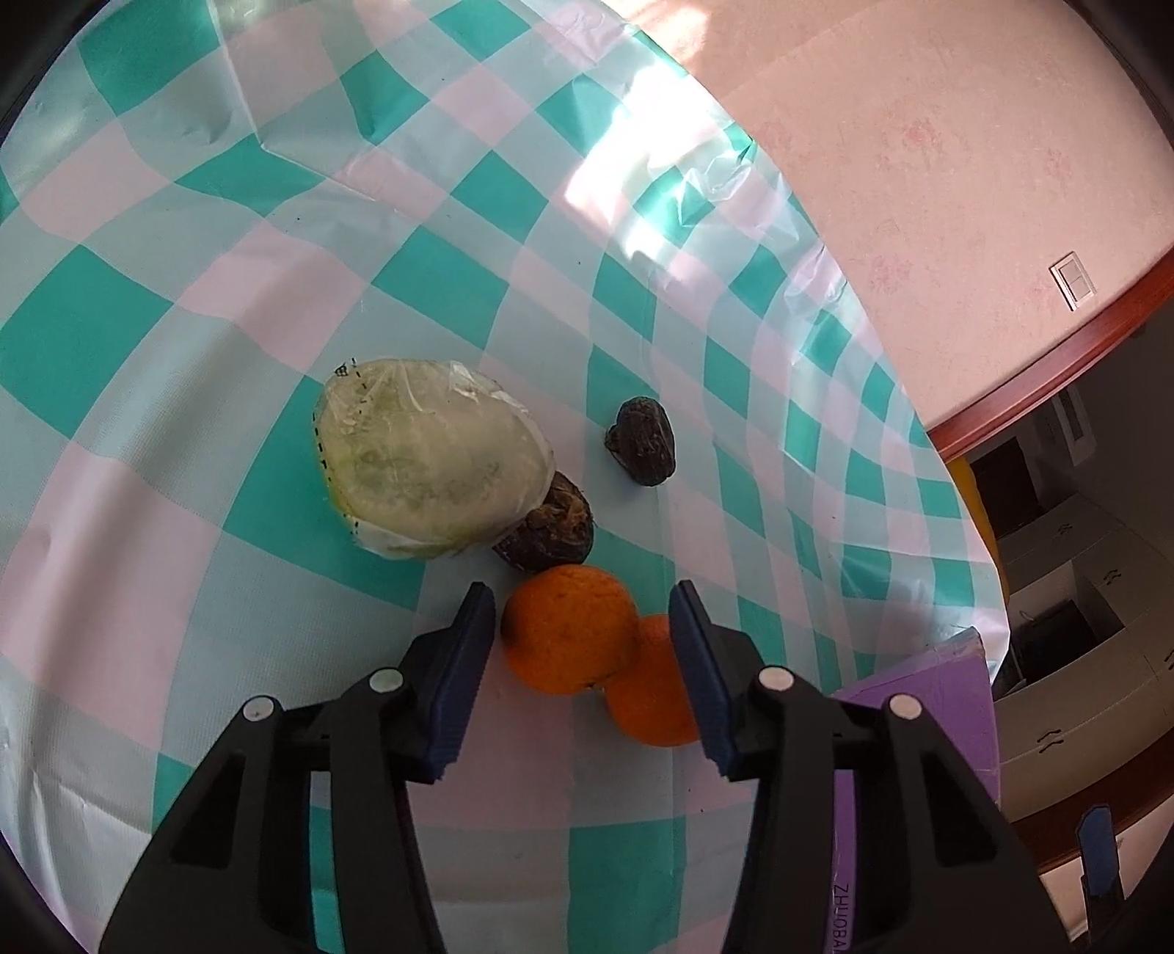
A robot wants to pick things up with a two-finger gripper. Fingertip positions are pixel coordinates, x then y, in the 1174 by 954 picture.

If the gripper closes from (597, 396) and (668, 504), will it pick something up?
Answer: Yes

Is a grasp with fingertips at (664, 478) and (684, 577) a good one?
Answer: No

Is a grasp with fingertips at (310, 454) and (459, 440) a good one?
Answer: No

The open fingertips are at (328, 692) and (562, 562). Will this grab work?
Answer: No

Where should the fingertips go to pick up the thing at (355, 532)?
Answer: [[329, 353], [456, 633]]

